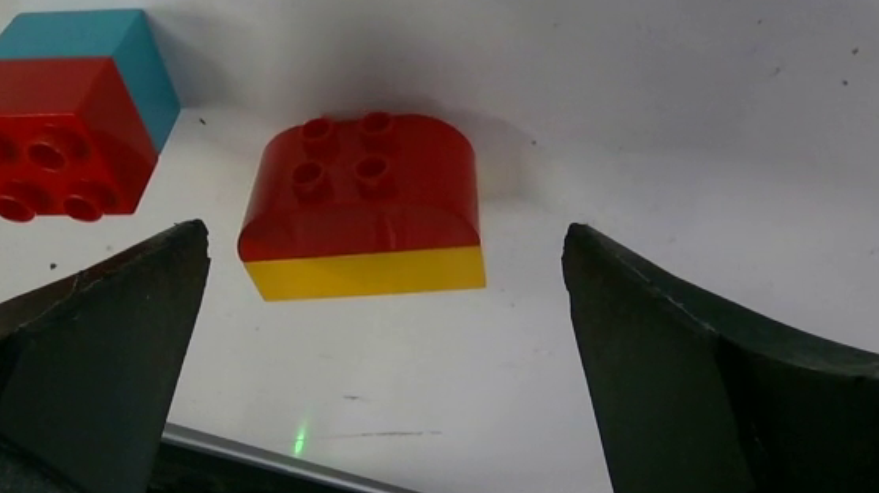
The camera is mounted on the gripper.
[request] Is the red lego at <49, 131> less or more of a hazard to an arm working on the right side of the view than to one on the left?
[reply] less
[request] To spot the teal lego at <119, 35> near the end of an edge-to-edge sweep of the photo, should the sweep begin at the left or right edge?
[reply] right
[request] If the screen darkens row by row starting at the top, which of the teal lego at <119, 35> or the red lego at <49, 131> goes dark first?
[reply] the teal lego
